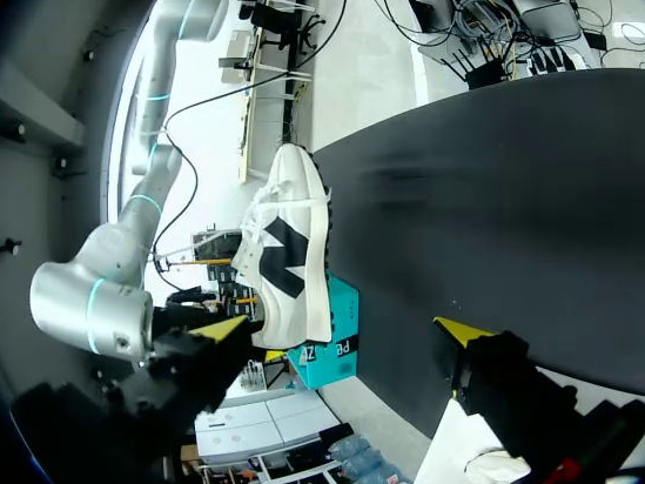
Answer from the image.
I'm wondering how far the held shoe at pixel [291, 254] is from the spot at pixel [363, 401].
2427 mm.
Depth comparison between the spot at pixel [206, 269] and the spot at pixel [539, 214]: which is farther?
The spot at pixel [206, 269].
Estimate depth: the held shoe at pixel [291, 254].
298 mm.
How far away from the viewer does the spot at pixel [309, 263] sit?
303 mm.
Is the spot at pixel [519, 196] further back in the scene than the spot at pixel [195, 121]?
No.
